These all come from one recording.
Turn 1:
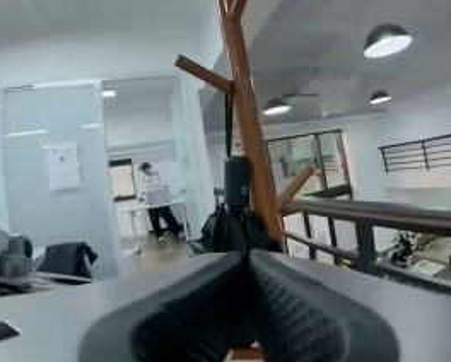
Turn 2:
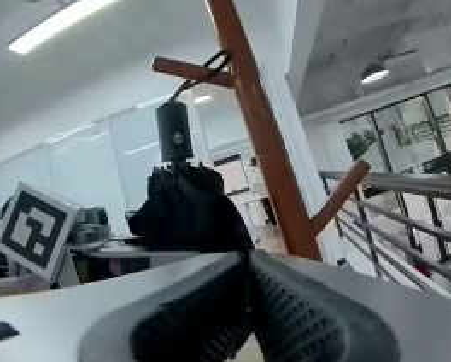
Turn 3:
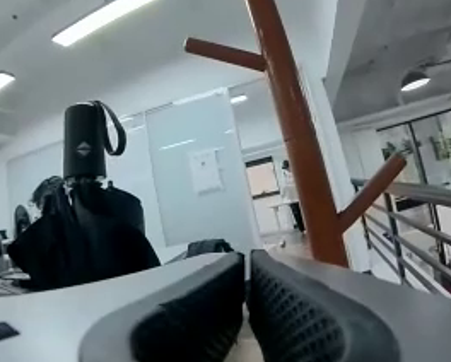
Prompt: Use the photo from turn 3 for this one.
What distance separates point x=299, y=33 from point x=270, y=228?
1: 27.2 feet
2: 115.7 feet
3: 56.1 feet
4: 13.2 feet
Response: 4

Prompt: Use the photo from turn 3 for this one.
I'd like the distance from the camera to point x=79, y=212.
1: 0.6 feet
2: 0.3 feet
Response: 1

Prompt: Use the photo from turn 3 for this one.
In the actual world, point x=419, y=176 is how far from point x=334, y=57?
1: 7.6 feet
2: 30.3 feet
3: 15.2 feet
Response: 3

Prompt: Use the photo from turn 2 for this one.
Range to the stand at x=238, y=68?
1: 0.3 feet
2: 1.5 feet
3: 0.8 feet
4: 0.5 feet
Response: 3

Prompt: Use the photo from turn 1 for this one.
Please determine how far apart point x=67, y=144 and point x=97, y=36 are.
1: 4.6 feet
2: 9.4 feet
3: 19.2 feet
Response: 1

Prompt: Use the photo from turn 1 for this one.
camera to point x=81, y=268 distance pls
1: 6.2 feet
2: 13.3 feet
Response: 1

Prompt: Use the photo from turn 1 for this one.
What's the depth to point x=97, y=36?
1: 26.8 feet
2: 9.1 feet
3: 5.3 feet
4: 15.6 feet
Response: 2

